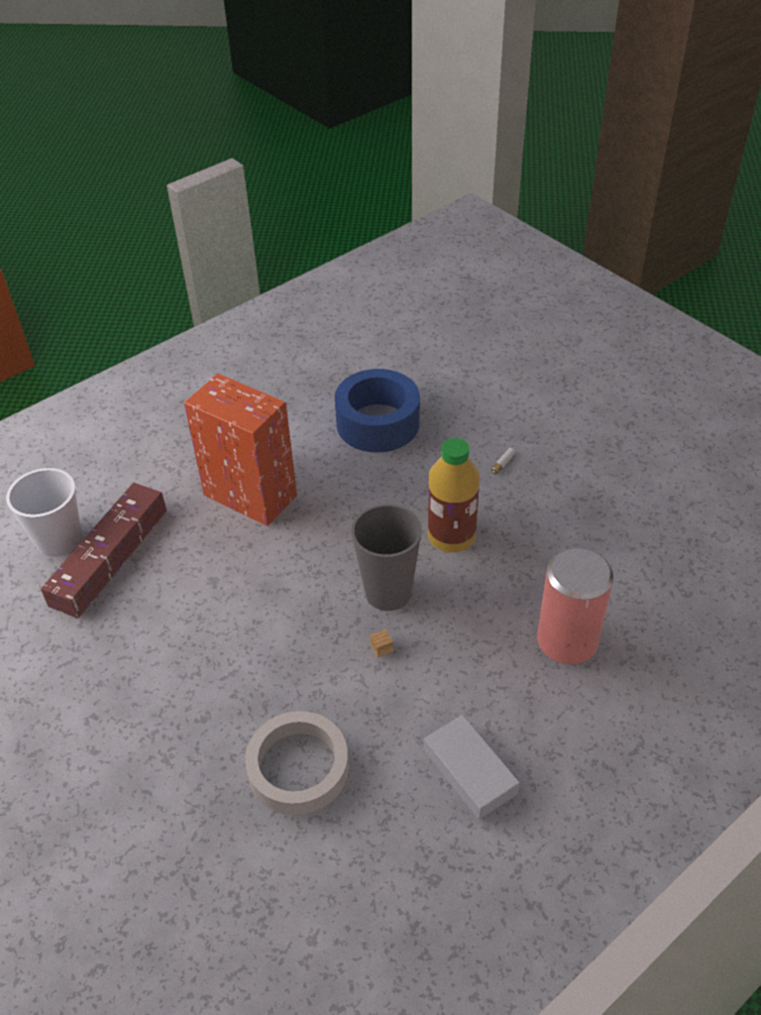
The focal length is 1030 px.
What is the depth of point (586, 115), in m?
3.64
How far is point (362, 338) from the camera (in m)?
1.49
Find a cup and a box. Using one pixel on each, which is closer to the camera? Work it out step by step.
Cup: pixel (386, 537), depth ≈ 114.6 cm
Box: pixel (471, 766), depth ≈ 99.5 cm
Depths: 99.5 < 114.6
Closer to the camera: box
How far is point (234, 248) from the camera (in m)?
2.70
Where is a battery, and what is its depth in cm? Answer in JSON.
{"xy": [502, 461], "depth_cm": 129.7}
